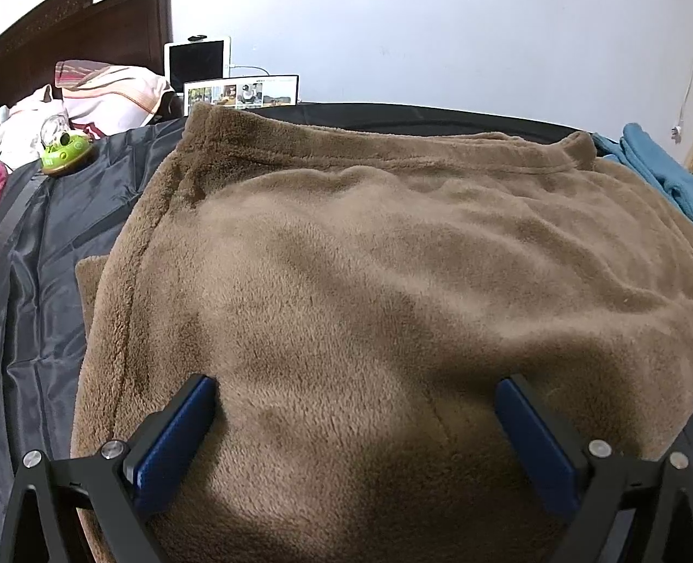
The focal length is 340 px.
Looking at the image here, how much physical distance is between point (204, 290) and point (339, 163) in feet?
0.45

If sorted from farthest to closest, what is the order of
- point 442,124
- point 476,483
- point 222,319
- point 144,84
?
point 144,84
point 442,124
point 222,319
point 476,483

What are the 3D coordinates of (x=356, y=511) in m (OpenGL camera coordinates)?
(0.002, -0.066, -0.079)

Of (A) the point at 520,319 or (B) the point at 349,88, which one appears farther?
(B) the point at 349,88

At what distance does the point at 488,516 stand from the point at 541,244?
0.14m

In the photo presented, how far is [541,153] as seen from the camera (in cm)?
24.9

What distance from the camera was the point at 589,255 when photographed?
0.15 m

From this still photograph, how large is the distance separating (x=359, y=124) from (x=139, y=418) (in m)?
0.34

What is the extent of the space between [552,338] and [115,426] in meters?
0.17

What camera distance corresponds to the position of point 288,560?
0.236ft

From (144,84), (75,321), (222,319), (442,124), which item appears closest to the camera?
(222,319)

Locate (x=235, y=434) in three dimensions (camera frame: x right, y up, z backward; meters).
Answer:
(-0.035, -0.048, -0.093)

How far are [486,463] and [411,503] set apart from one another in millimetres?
28

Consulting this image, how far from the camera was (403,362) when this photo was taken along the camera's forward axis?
111mm

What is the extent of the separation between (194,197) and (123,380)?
122 mm

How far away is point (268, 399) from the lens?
0.10 meters

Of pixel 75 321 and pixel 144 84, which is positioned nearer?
pixel 75 321

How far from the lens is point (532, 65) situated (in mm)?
722

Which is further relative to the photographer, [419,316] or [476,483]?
[419,316]

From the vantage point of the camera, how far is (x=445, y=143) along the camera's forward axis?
0.779 feet

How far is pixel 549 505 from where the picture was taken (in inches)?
2.36

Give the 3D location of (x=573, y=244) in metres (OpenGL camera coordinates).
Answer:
(0.126, 0.020, -0.154)

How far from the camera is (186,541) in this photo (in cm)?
7.0
